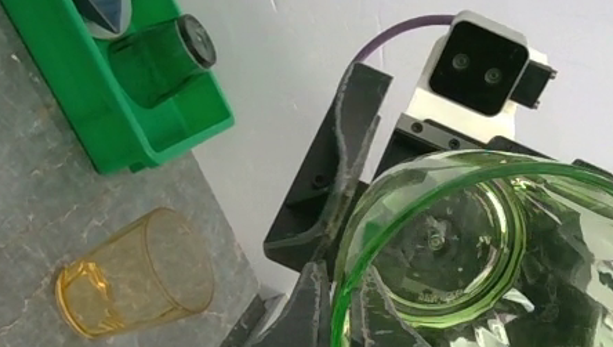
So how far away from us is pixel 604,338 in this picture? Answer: Roughly 5.9 in
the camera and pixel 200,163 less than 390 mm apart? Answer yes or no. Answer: No
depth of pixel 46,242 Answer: Roughly 18.2 in
